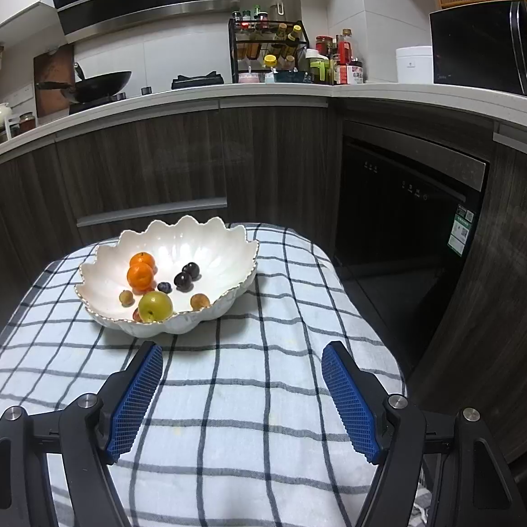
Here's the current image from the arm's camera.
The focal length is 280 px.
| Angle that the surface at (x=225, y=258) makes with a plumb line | 47 deg |
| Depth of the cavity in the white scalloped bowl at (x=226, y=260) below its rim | 2.3 inches |
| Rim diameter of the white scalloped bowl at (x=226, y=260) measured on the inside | 10.6 inches |
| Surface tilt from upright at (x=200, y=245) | 39 deg |
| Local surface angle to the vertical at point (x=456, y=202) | 1 deg |
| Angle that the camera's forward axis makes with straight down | 58 deg |
